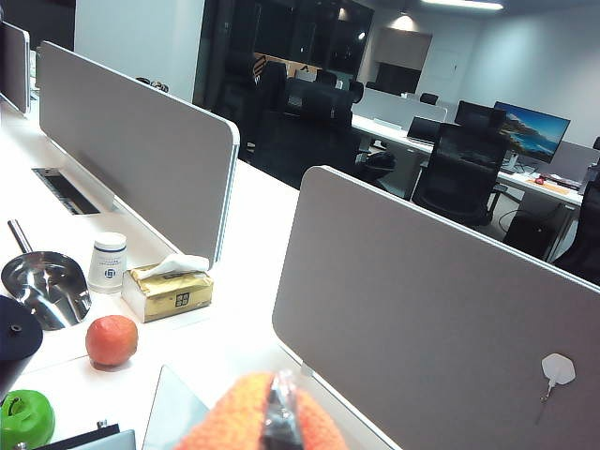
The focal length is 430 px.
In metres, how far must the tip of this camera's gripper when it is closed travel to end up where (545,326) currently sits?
0.432

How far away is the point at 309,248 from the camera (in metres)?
0.670

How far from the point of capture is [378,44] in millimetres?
5180

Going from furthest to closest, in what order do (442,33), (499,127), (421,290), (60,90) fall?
(442,33) → (499,127) → (60,90) → (421,290)

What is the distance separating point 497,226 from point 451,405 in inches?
139.61

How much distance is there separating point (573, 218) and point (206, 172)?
3.308m

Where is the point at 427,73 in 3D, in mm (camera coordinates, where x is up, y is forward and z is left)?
(1695, 4837, -1385)

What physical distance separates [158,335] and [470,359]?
0.497 metres

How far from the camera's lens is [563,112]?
398.0 centimetres

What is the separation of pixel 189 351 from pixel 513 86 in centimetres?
448.7

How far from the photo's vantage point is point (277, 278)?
1.002 meters

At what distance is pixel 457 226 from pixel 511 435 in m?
0.240

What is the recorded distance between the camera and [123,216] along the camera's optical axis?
1133mm

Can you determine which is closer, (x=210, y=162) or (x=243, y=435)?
(x=243, y=435)

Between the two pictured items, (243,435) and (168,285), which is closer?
(243,435)

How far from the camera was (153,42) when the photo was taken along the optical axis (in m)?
4.298

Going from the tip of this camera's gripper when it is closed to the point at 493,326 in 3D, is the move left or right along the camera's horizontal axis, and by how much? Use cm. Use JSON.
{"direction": "right", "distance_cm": 21.8}

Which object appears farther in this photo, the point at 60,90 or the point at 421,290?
the point at 60,90

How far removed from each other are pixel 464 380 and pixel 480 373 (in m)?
0.024

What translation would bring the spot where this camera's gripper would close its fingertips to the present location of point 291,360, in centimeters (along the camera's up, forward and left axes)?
(-20.2, 65.0, 1.6)

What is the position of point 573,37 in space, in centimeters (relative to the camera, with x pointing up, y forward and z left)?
(169.8, 388.1, -243.9)

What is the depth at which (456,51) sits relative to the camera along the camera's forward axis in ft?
15.081

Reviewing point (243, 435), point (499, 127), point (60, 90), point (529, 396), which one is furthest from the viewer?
point (499, 127)

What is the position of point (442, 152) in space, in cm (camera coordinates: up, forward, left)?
(48.8, 292.7, -93.6)

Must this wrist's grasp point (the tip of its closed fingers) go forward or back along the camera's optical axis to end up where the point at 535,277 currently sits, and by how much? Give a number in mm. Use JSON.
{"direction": "forward", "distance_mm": 343}

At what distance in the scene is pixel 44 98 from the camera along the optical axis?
5.029 ft

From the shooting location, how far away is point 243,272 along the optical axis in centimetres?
99.1
